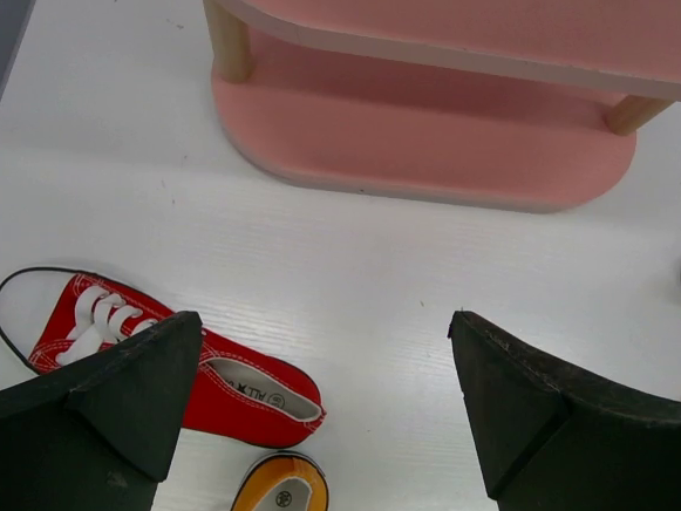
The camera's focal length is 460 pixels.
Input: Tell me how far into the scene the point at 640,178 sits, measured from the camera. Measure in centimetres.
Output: 45.4 cm.
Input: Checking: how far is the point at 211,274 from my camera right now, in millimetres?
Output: 380 mm.
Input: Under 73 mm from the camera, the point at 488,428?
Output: No.
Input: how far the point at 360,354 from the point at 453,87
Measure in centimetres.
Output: 25.5 cm.
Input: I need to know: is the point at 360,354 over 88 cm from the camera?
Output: No.
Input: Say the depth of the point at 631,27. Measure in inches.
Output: 9.9 in.
